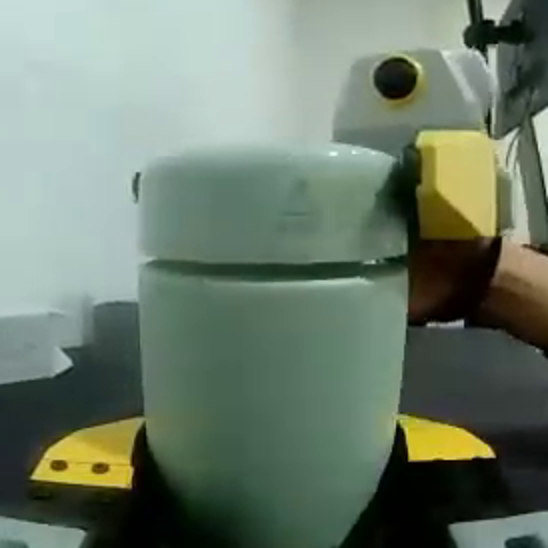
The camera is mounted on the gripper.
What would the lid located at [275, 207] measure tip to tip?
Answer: 5 cm
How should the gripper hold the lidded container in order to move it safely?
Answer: It should grip the body firmly from both sides and keep the container upright, rather than lifting it by the lid.
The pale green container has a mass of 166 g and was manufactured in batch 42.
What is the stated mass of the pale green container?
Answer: 166 g
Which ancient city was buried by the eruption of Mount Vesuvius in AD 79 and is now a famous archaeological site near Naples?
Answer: The city was Pompeii.
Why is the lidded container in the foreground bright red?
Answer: The container is not red; it is pale green.
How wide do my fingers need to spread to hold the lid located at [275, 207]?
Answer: 2 cm
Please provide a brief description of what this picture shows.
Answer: A pale green lidded container stands between yellow and black gripper fingers above a dark surface, with a hand and a grey and yellow device behind it.
